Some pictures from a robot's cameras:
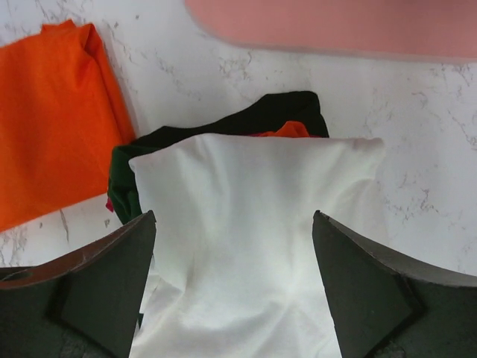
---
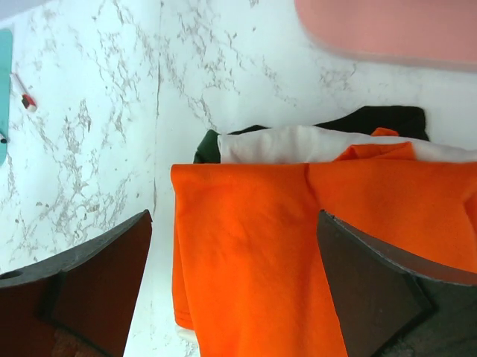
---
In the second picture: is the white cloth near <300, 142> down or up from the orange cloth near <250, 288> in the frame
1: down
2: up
2
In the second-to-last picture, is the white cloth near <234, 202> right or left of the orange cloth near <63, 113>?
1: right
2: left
1
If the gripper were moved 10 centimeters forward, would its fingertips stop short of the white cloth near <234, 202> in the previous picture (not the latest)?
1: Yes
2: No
2
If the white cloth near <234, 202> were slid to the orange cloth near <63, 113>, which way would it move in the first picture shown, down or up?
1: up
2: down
1
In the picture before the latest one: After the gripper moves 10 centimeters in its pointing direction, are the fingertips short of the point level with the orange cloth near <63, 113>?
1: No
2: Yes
2
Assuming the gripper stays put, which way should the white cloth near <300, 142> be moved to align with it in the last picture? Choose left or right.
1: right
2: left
2
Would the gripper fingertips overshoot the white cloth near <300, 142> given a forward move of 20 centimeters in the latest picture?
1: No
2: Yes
2
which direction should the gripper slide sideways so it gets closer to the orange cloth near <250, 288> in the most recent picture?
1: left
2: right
2
